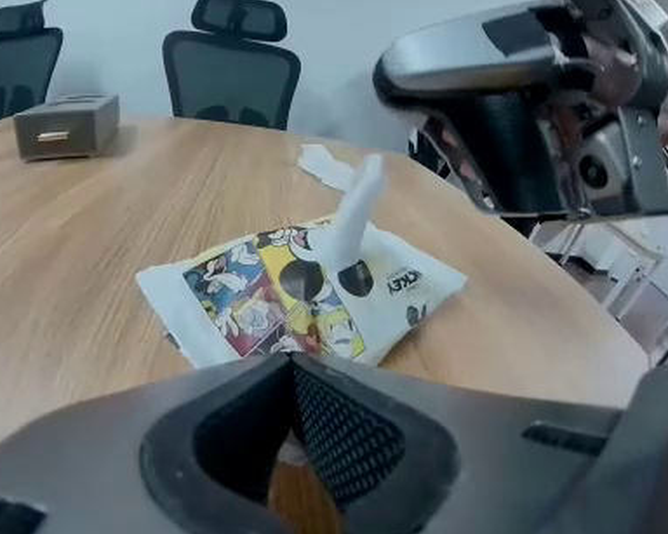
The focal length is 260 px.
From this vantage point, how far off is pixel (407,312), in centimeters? The z-distance from the camera to pixel (407,312) is 14.9 cm.
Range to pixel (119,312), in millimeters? Pixel (119,312) has a depth from the camera of 113 mm.
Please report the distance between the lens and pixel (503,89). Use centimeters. From where the picture was taken, pixel (503,89) is about 9.4 cm away.
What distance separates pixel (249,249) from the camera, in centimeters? The z-distance from the camera to pixel (249,249) is 14.0 cm.
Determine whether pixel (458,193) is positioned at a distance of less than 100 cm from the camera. Yes
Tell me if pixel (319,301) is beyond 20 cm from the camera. No
